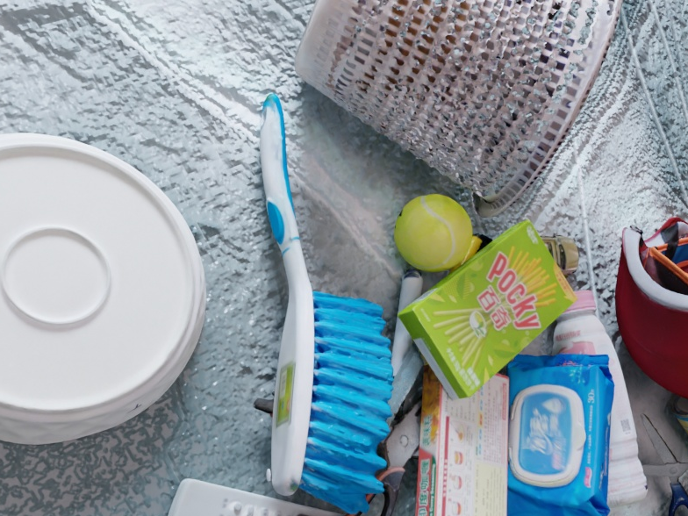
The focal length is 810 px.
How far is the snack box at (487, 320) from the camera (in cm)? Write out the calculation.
Edges: (424, 361), (555, 261)
Physical size ~ 13.7 cm
Size in the image = sqrt((555 - 424)**2 + (361 - 261)**2) = 165 px
Depth = focal length * physical size / size in the image = 810 * 13.7 / 165 = 67.3 cm
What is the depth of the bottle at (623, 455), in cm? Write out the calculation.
Edges: (569, 307), (641, 500)
Physical size ~ 19.0 cm
Size in the image = sqrt((641 - 569)**2 + (500 - 307)**2) = 206 px
Depth = focal length * physical size / size in the image = 810 * 19.0 / 206 = 74.7 cm
